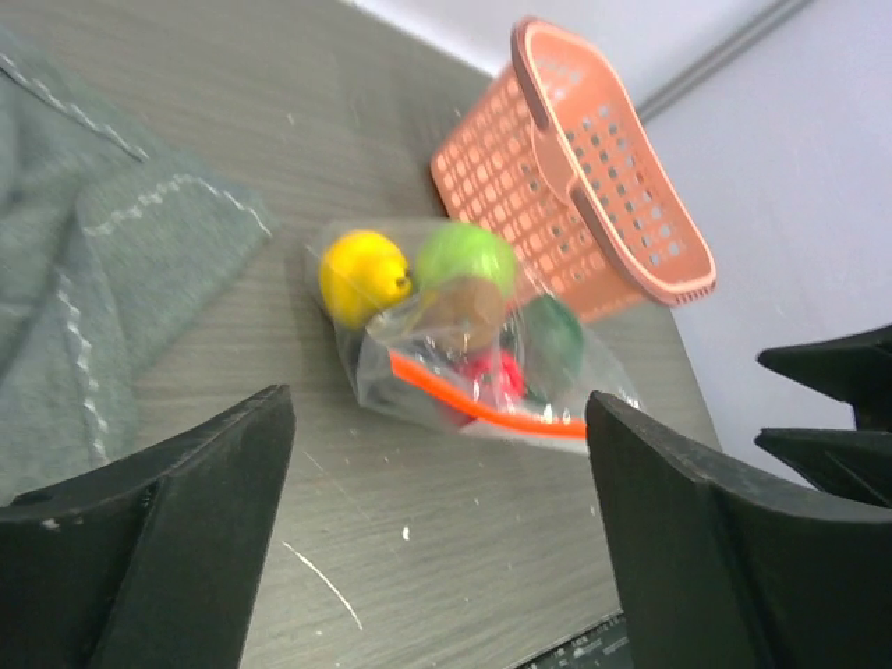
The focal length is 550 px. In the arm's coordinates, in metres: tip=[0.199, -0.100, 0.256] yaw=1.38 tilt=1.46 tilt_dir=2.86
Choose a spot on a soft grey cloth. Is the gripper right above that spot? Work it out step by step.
Soft grey cloth: pixel (121, 236)
Going straight down, the gripper lands at: (178, 537)
Error right in the image ≈ -0.082 m
Error up in the image ≈ 0.173 m
Image right, in the arm's axes = (cos(yaw), sin(yaw)) = (cos(1.38), sin(1.38)) = (0.190, 0.982)
Image up, in the arm's axes = (-sin(yaw), cos(yaw)) = (-0.982, 0.190)
Move = error right × image right + error up × image up = -0.082 × (0.190, 0.982) + 0.173 × (-0.982, 0.190) = (-0.185, -0.048) m
New position = tip + move = (0.199, -0.100) + (-0.185, -0.048) = (0.014, -0.148) m
Distance to move = √((-0.185)² + (-0.048)²) = 0.191 m
Lined up (within 0.02 m)? 0.191 ≥ 0.02, so no
